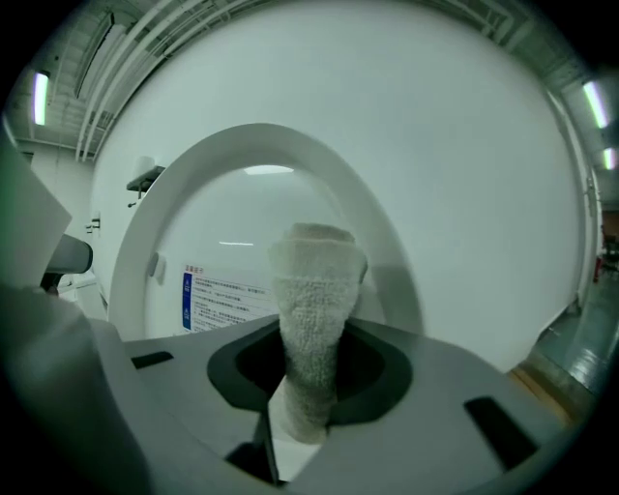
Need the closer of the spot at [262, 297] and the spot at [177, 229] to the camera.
The spot at [262, 297].
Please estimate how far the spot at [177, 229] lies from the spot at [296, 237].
21.0 centimeters.
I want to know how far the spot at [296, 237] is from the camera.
7.5 centimeters.
